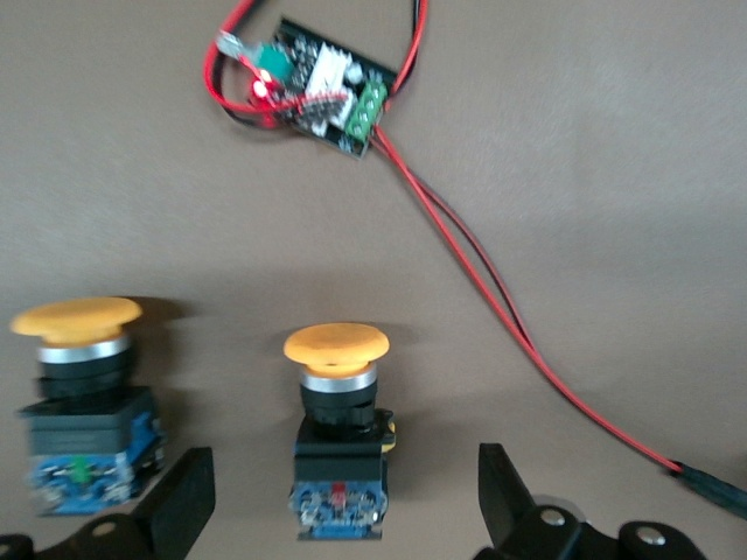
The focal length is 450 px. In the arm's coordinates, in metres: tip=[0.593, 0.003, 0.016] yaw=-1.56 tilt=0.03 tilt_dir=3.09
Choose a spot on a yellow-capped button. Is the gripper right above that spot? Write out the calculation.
Yellow-capped button: at (84, 321)
Where the gripper would land: (348, 456)
Gap right in the picture ≈ -0.093 m
Gap up in the picture ≈ 0.051 m
Picture right, in the arm's axes = (cos(yaw), sin(yaw)) = (cos(-1.56), sin(-1.56)) = (0.011, -1.000)
Picture up, in the arm's axes = (-sin(yaw), cos(yaw)) = (1.000, 0.011)
Move = gap right × picture right + gap up × picture up = -0.093 × (0.011, -1.000) + 0.051 × (1.000, 0.011) = (0.050, 0.094) m
Target = tip + move = (0.593, 0.003) + (0.050, 0.094) = (0.643, 0.097) m
Distance to move = √(0.050² + 0.094²) = 0.106 m
Lined up (within 0.02 m)? 0.106 ≥ 0.02, so no
